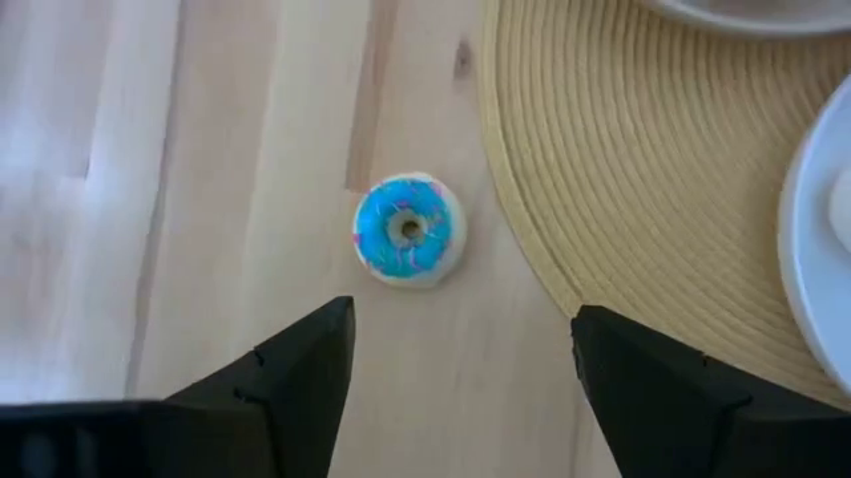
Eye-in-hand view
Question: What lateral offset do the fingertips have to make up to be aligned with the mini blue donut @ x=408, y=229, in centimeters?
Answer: The left/right displacement of the mini blue donut @ x=408, y=229 relative to the tool tip is 1.9 cm left.

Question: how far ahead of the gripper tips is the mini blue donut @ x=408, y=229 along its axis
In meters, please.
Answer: Along where the gripper points, the separation between its tips and the mini blue donut @ x=408, y=229 is 0.077 m.

